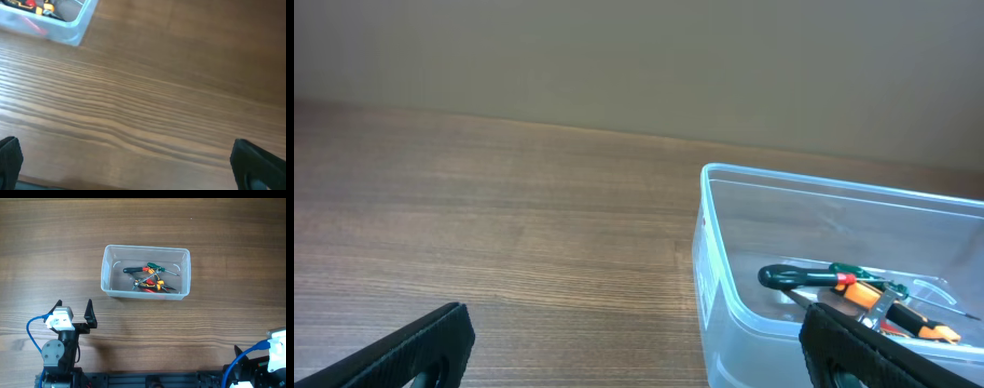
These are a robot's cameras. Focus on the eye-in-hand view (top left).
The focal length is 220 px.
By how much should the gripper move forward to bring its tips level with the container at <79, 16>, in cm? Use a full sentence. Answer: The approach-axis offset between the TCP and the container at <79, 16> is 31.0 centimetres.
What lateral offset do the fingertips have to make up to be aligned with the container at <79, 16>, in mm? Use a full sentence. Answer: Seen from the wrist camera, the container at <79, 16> is offset from the fingertips by 86 millimetres to the left.
